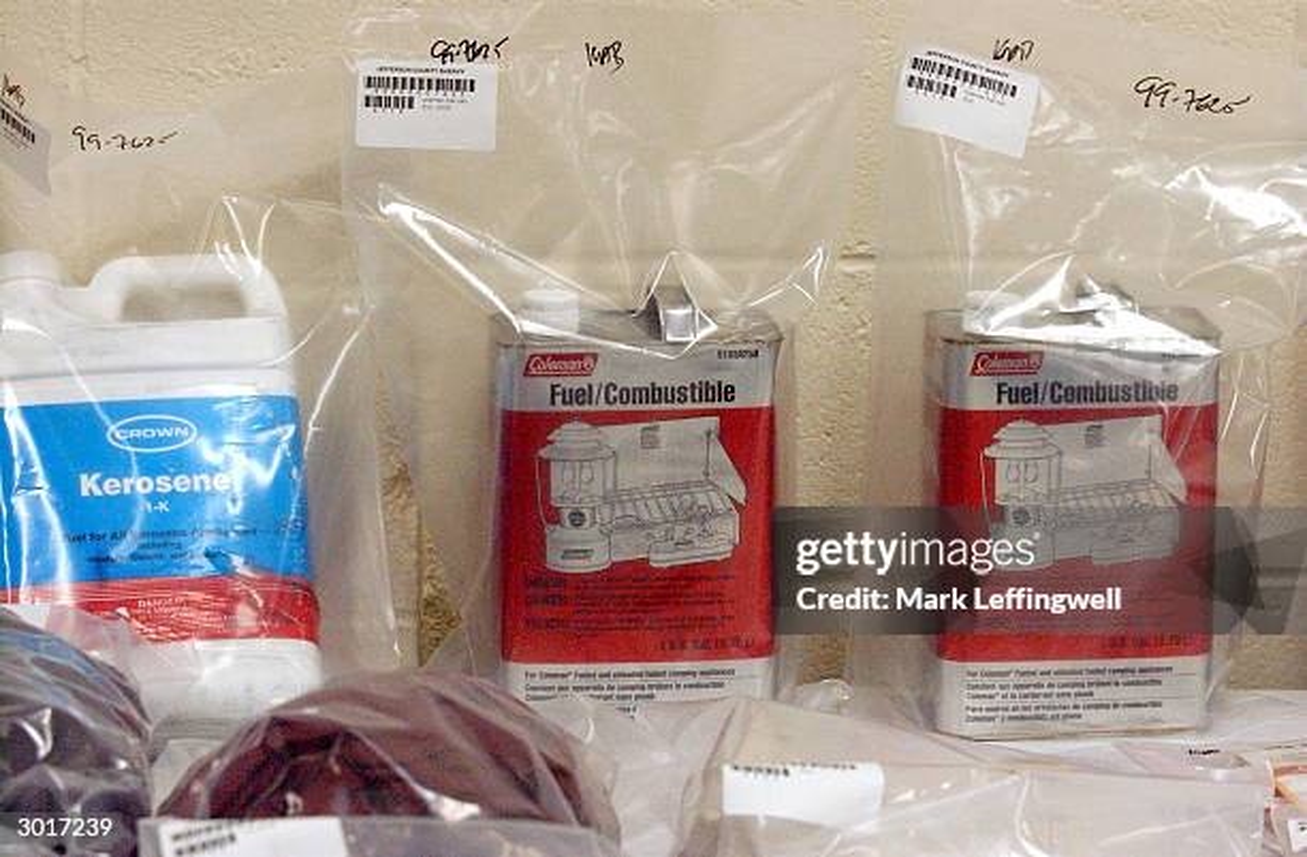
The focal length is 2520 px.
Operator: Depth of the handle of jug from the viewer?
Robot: Roughly 1.52 m.
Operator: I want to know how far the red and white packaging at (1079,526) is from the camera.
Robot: Around 1.47 m.
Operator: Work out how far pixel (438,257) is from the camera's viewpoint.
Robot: 1.52 m from the camera.
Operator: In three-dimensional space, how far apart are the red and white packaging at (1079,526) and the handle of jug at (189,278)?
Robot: About 0.55 m apart.
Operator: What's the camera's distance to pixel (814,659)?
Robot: I'd say 1.64 m.
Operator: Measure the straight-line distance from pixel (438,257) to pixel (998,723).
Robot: Somewhere around 0.43 m.
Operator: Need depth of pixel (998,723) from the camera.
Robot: The camera is 1.48 m from pixel (998,723).
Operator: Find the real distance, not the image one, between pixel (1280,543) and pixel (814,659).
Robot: approx 0.30 m
